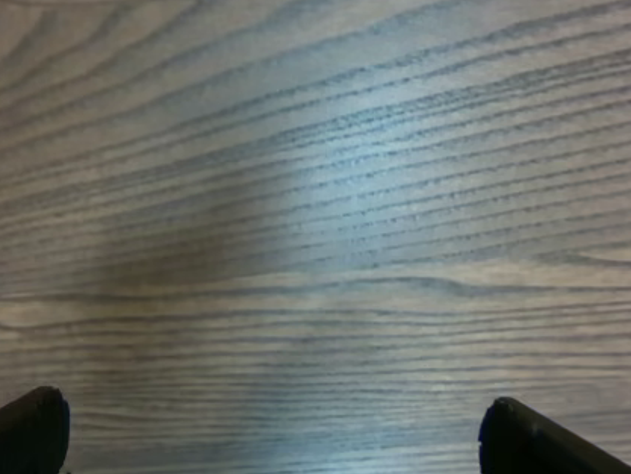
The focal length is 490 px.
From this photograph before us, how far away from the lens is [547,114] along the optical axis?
219 mm

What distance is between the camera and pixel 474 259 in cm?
21.9

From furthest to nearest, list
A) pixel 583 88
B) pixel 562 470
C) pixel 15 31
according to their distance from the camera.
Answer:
pixel 583 88 → pixel 15 31 → pixel 562 470

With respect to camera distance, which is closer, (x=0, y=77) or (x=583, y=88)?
(x=0, y=77)

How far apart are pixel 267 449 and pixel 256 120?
144 mm

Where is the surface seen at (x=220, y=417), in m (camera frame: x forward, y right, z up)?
(0.213, -0.042, -0.080)

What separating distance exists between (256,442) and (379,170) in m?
0.13

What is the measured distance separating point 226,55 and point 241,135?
3.4cm

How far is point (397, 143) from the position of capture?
213 millimetres

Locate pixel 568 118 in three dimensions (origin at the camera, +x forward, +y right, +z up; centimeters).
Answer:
(22.0, 10.8, 5.1)

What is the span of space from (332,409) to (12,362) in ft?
0.46

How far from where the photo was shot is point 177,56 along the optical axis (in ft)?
0.67

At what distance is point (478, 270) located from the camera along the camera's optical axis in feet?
0.72

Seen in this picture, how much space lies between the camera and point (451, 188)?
0.22m

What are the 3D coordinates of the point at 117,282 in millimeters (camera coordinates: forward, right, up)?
(206, -85, -20)

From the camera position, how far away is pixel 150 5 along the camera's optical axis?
0.20 metres

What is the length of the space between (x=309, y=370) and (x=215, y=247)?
0.222ft

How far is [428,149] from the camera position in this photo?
0.21 metres

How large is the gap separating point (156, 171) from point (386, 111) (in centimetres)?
10.1

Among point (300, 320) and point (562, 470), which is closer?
point (562, 470)

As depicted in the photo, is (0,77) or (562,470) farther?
(0,77)

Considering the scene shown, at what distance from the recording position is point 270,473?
8.55 inches

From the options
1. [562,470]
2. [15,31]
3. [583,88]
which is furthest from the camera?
[583,88]
